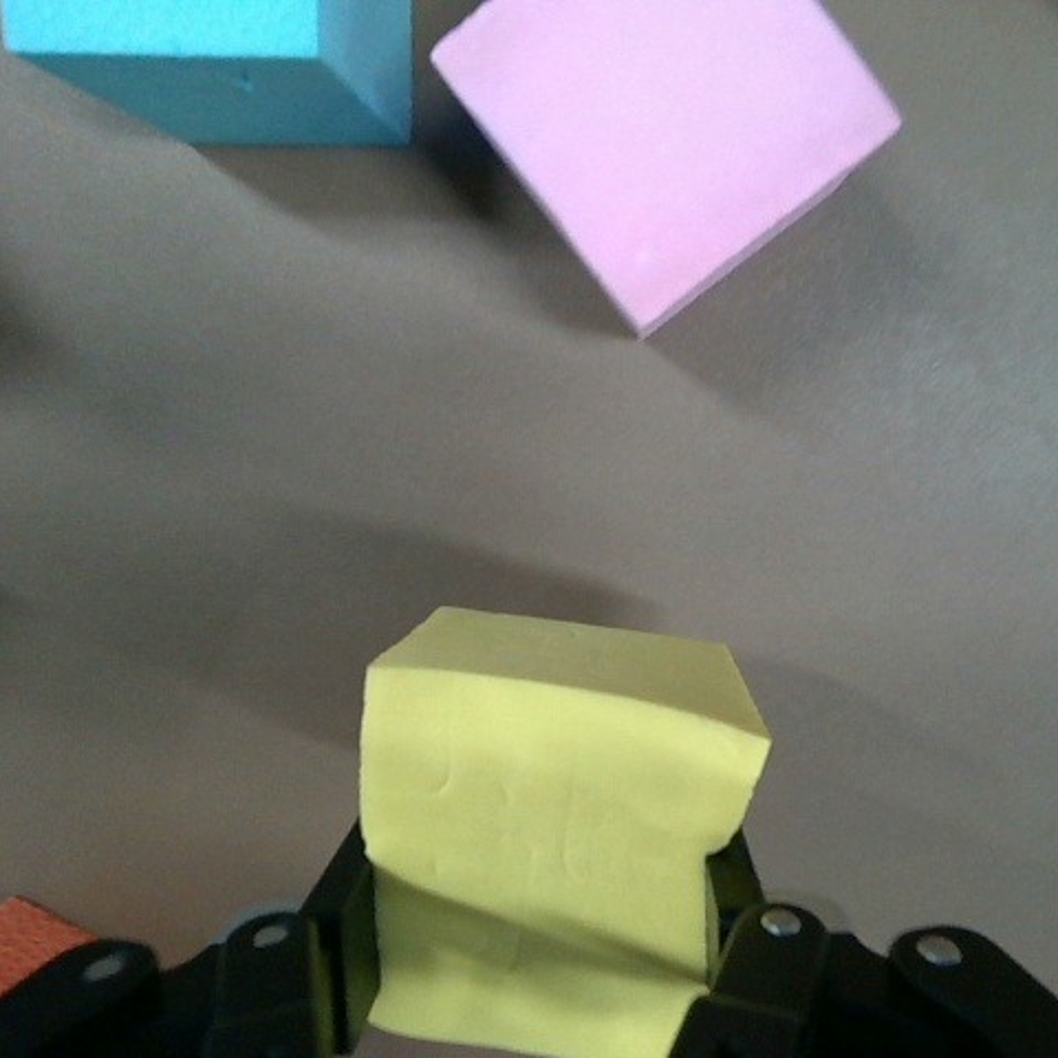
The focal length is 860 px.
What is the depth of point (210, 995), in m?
0.106
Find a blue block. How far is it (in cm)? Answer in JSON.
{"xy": [201, 54], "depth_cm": 15.5}
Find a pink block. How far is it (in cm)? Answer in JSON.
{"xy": [666, 144], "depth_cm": 15.3}
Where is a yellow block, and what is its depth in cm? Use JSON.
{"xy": [554, 838], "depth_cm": 13.0}
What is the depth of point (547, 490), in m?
0.226
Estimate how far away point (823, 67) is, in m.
0.150
